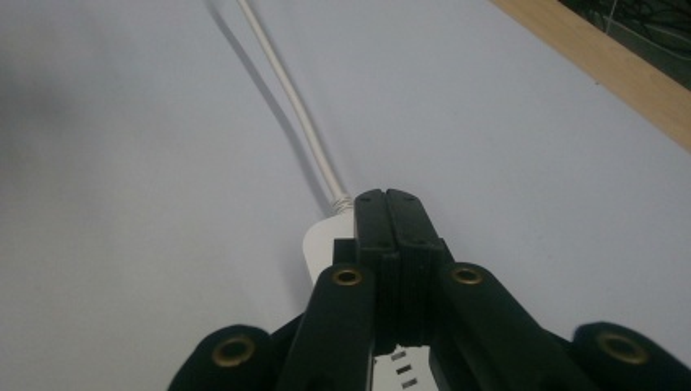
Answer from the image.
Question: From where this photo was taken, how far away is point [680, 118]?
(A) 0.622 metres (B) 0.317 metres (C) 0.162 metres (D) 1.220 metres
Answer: (B)

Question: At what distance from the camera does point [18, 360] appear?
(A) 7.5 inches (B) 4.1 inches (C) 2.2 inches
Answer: (A)

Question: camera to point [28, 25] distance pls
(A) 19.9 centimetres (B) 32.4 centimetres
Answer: (B)

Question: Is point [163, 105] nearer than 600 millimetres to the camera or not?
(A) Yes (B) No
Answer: (A)

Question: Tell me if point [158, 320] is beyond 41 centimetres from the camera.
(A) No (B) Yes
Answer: (A)

